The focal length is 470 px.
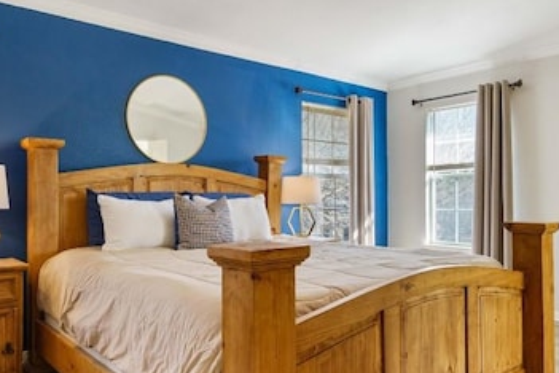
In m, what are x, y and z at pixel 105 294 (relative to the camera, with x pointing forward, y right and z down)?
(2.07, -0.79, 0.49)

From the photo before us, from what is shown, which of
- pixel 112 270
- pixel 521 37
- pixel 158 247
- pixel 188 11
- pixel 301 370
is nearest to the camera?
pixel 301 370

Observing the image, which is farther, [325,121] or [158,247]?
[325,121]

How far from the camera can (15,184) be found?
10.0 feet

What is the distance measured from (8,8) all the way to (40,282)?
1.82 metres

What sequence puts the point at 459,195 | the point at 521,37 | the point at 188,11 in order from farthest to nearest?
the point at 459,195 > the point at 521,37 > the point at 188,11

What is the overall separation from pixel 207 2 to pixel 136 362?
8.46 ft

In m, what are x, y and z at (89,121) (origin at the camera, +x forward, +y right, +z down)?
(3.43, -1.40, -0.47)

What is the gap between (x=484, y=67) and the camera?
4.79 m

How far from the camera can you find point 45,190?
2.99 meters

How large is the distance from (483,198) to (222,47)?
285 cm

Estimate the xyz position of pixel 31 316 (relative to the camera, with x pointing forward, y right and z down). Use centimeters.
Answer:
(294, -161, 84)

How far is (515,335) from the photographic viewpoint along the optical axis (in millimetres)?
2398

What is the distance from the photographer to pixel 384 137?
5648 mm

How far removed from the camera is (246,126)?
436 centimetres

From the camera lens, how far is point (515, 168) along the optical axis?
4.56 metres

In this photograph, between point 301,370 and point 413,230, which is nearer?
point 301,370

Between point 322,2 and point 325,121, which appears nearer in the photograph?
point 322,2

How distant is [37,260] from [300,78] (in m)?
3.02

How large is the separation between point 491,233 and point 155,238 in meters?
3.19

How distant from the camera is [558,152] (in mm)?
4285

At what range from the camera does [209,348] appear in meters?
1.40

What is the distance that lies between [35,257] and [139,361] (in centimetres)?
165
